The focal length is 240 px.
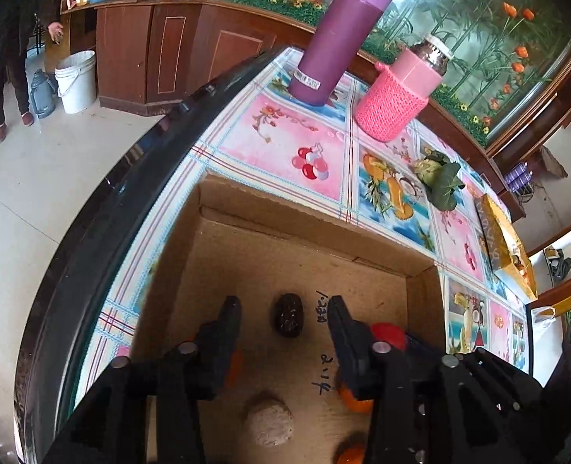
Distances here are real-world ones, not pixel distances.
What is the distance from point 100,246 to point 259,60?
353 millimetres

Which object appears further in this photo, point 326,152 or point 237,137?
point 326,152

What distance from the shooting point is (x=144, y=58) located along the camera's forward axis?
802 millimetres

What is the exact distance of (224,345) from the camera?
0.080 metres

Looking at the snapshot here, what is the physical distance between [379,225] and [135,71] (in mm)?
1386

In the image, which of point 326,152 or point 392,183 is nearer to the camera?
point 326,152

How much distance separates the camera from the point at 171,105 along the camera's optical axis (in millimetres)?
1159

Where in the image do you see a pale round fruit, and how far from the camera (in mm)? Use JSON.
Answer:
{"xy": [270, 420], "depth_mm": 96}

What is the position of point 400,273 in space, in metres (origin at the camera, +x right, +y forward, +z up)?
(0.104, 0.195, -0.036)

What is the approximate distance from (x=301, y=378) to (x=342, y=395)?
3.1cm

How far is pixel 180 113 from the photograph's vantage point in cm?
20.5

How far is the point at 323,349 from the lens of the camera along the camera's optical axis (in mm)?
145

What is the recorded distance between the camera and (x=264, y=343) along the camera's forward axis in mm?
135

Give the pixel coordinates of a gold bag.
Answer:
(504,242)

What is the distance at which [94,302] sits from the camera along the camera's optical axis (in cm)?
10.7

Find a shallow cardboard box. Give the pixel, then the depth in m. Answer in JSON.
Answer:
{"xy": [305, 219], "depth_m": 0.156}

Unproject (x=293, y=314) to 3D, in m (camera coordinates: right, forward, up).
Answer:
(0.005, 0.142, -0.051)

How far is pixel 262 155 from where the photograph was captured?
0.708 feet

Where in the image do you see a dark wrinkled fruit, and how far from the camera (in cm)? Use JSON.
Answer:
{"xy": [288, 314], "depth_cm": 14.1}

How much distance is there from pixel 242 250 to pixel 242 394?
0.094 meters

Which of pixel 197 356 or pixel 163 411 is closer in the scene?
pixel 163 411
